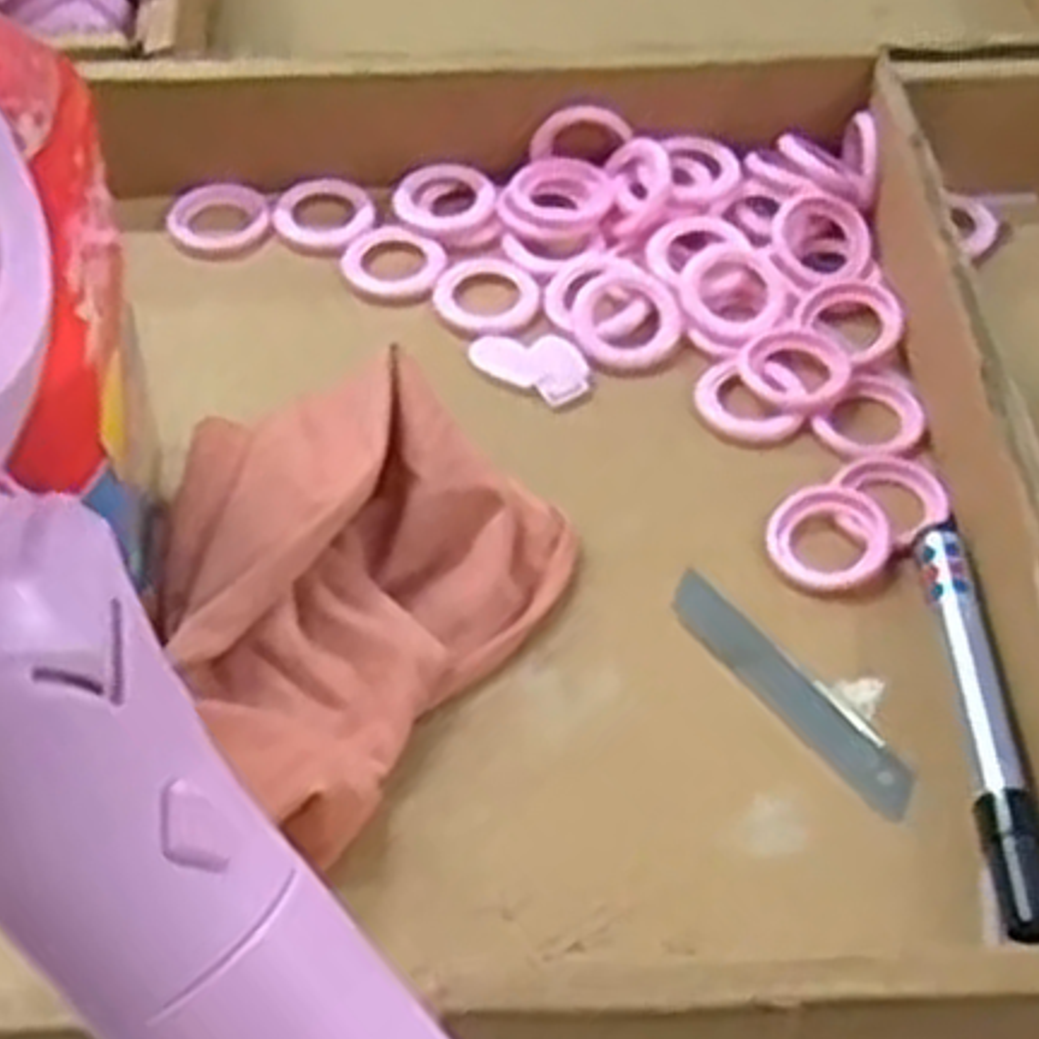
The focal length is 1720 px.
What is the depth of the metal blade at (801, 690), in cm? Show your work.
Edge pixels: (678, 583), (909, 804)
True size ≈ 9.4 cm
Size in the image = √((909 − 678)² + (804 − 583)²) = 320 px
Distance = focal length × true size ÷ size in the image = 1720 × 9.4 ÷ 320 = 50.5 cm
